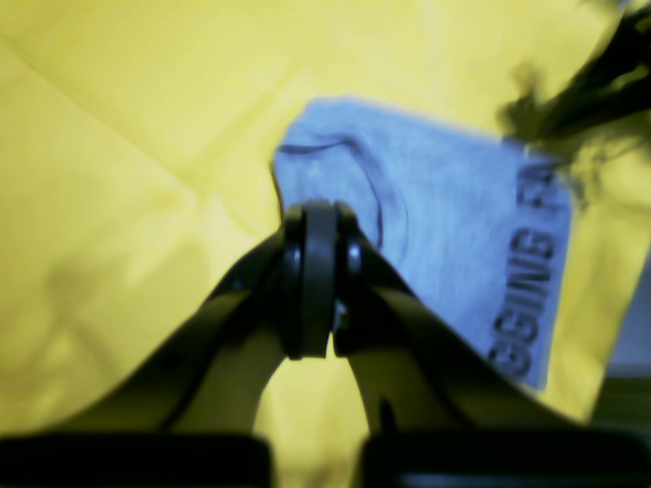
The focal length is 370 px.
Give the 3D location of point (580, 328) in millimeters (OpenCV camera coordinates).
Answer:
(252, 84, 370)

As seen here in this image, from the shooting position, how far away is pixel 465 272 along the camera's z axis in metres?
0.33

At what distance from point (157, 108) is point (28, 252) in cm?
14.3

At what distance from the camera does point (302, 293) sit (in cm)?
9.8

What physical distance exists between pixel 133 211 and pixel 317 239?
22.7 cm

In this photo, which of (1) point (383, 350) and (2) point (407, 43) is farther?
(2) point (407, 43)

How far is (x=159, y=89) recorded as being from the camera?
0.980 ft

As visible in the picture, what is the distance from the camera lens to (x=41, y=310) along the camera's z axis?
0.791 ft

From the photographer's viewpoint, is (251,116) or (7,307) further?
(251,116)

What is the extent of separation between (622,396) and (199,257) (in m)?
0.45

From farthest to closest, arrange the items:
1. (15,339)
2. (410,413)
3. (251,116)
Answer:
(251,116)
(15,339)
(410,413)

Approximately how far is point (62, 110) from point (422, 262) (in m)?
0.31

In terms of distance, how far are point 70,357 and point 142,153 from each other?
0.513ft

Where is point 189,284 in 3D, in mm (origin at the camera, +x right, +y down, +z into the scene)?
(-103, 30, 274)

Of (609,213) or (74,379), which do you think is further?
(609,213)

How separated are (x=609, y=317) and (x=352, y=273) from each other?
0.41 m

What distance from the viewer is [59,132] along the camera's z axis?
267 mm

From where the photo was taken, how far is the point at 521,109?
0.42 m

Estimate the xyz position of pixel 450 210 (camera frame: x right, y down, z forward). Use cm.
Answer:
(11.5, -3.1, 34.5)

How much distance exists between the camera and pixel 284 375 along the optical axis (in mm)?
276

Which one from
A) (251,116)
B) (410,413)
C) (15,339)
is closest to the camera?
(410,413)

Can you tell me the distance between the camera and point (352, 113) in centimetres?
34.9

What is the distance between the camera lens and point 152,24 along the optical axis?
1.010ft
